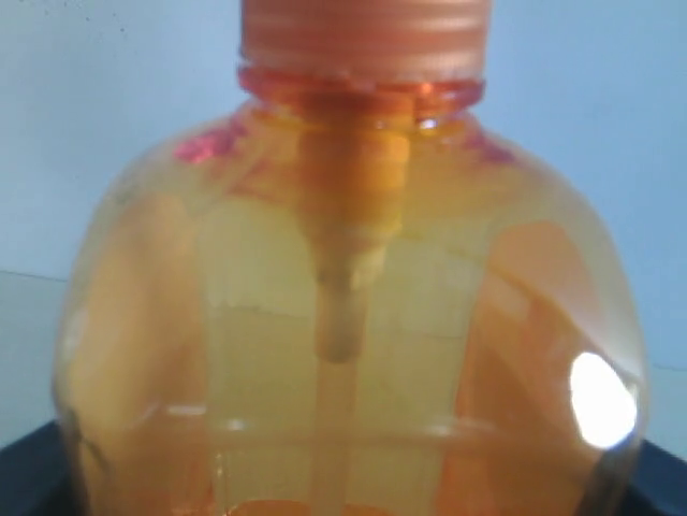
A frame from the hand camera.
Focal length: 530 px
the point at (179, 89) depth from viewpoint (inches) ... 19
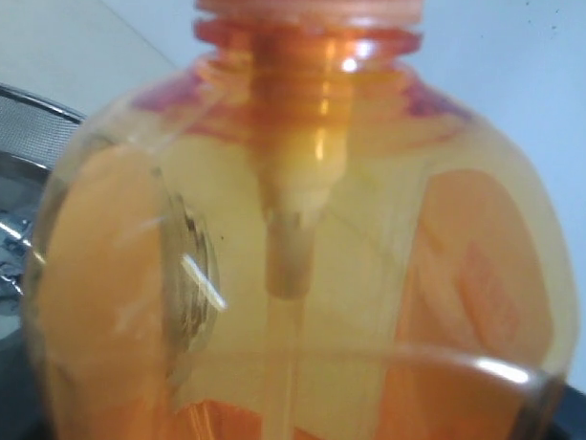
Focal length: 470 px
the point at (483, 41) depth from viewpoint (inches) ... 17
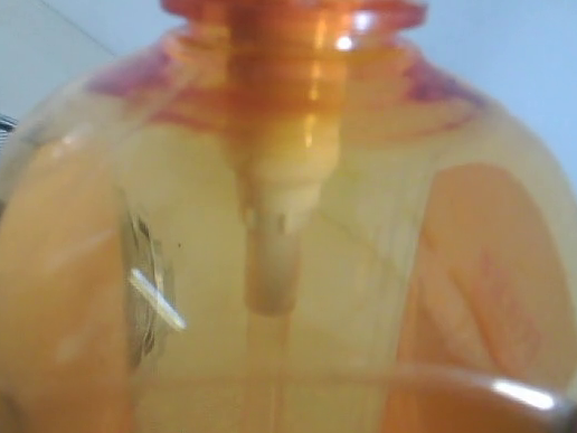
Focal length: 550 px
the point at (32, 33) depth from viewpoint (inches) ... 23
